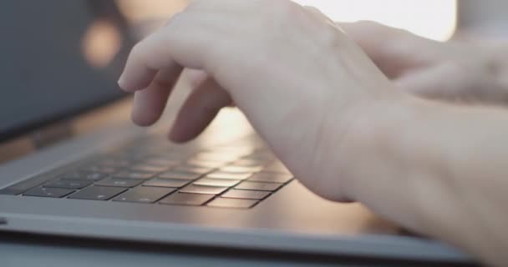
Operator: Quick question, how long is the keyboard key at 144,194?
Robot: approx. 2.2 cm
